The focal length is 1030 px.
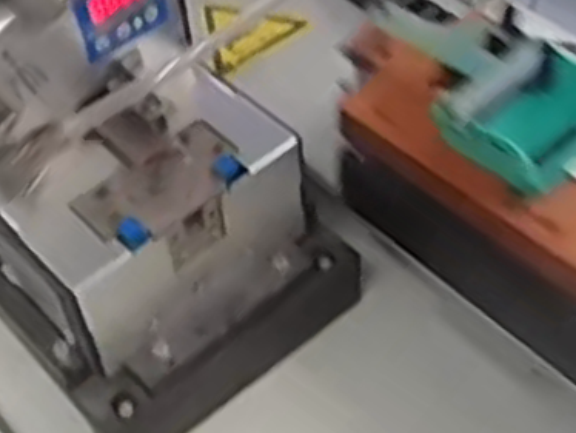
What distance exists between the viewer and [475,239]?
18.35 inches

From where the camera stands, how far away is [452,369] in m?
0.50

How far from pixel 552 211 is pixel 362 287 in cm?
13.6

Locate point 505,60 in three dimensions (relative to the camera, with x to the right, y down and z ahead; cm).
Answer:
(10.1, -7.2, 48.0)

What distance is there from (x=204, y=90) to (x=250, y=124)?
2.9 cm

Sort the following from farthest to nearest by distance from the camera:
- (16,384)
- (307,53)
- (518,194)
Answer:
1. (307,53)
2. (16,384)
3. (518,194)

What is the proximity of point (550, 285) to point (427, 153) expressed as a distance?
8.2cm

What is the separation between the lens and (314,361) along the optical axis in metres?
0.52

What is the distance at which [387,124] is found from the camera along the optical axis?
1.592 ft

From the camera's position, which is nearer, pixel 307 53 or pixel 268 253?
pixel 268 253

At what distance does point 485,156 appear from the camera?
1.500 ft

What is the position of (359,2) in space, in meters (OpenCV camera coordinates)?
(0.047, -0.142, 0.684)

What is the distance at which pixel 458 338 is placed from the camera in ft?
1.67

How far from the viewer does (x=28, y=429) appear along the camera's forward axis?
49.7 cm

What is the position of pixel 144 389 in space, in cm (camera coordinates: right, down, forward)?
(-6.4, 7.7, 45.6)

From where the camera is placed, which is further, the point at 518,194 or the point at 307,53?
the point at 307,53

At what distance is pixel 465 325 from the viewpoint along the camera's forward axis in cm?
51.2

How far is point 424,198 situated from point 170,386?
145mm

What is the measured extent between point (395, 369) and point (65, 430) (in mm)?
162

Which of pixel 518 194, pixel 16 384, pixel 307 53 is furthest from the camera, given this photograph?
pixel 307 53

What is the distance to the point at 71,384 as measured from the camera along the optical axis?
462 mm

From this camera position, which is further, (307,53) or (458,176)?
(307,53)

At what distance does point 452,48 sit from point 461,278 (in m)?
0.11
